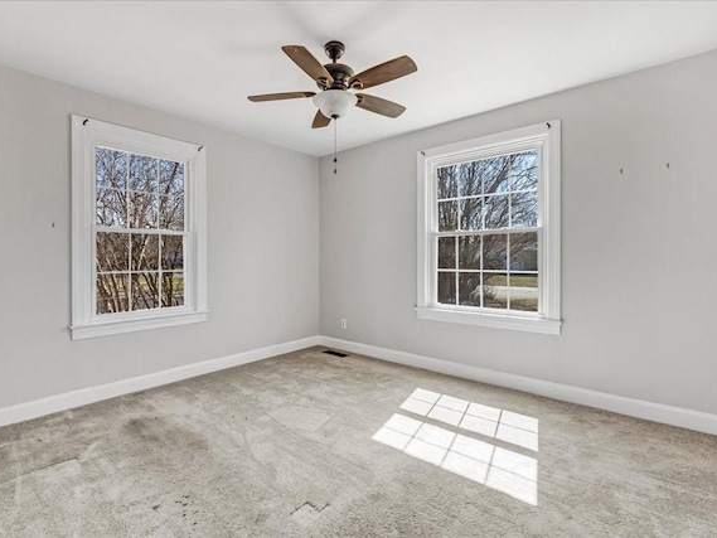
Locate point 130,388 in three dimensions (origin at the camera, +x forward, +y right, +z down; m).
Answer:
(3.36, -2.08, 1.09)

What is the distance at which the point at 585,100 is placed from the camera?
3.16 metres

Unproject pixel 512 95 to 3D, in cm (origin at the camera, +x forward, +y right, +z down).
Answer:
(332, 134, -152)

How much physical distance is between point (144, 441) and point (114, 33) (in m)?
2.66

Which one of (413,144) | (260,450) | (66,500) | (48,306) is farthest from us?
(413,144)

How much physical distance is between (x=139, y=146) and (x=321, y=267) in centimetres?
263

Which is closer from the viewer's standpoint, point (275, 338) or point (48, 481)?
point (48, 481)

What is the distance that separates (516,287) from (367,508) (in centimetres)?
252

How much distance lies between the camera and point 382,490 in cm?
200

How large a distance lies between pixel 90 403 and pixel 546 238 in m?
4.18

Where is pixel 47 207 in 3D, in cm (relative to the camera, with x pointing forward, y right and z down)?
(290, -247, -49)

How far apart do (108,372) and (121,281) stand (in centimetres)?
81

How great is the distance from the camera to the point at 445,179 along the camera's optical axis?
4.14 meters

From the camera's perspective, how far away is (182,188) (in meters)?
3.83

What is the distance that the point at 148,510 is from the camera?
1.81 m

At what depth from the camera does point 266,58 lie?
266cm

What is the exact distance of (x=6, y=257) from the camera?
2.72 meters

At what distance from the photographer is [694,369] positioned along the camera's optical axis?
276 centimetres

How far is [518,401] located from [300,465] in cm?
200

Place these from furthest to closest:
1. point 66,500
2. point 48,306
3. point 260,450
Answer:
point 48,306 > point 260,450 > point 66,500

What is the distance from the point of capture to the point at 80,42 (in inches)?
95.4

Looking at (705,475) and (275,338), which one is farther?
(275,338)

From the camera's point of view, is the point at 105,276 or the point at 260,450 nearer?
the point at 260,450
